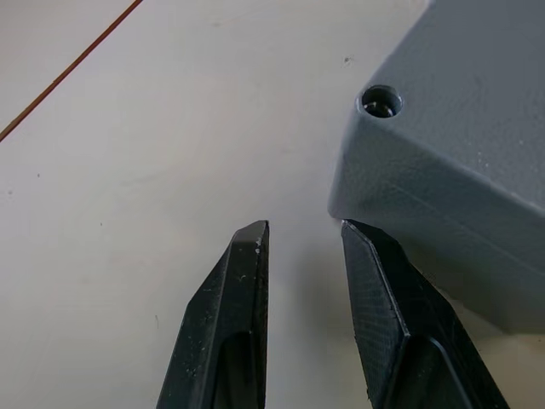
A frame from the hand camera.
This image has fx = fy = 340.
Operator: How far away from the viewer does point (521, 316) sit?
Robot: 0.083 m
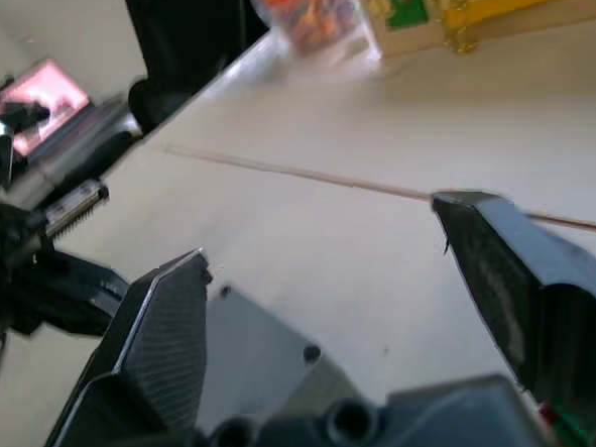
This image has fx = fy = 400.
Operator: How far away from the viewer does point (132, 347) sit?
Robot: 0.067 m
